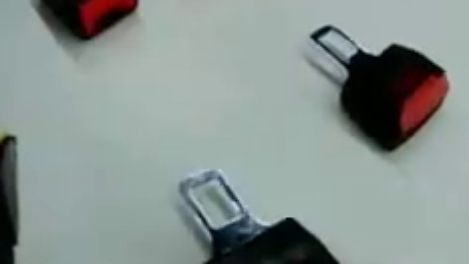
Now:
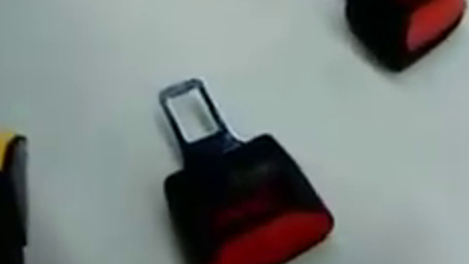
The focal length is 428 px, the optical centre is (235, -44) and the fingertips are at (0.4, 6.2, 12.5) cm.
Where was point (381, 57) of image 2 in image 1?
[376, 139]
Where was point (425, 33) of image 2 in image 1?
[416, 115]
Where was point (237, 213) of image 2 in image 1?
out of view
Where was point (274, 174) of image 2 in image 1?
[305, 254]
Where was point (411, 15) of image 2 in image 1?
[404, 100]
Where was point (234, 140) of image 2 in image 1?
[258, 225]
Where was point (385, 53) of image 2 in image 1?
[379, 135]
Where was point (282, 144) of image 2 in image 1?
[305, 225]
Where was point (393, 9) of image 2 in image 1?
[387, 95]
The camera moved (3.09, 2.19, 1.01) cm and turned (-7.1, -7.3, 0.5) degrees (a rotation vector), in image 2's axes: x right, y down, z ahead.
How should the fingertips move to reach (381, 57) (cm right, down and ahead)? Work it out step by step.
Match in image 1: (376, 139)
Lens distortion: too large to triangulate
Depth by eye: about 19.3 cm
Right of the camera: about 7.0 cm
Down from the camera: about 4.8 cm
From the fingertips = (right, down, depth) - fingertips = (7.0, 4.8, 19.3) - (0.4, 6.2, 12.5) = (6.6, -1.4, 6.8) cm
Between the fingers? no
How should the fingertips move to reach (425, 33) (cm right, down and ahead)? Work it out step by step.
Match in image 1: (416, 115)
Lens distortion: too large to triangulate
Depth by eye: about 17.9 cm
Right of the camera: about 8.7 cm
Down from the camera: about 3.5 cm
From the fingertips = (right, down, depth) - fingertips = (8.7, 3.5, 17.9) - (0.4, 6.2, 12.5) = (8.3, -2.7, 5.4) cm
Between the fingers? no
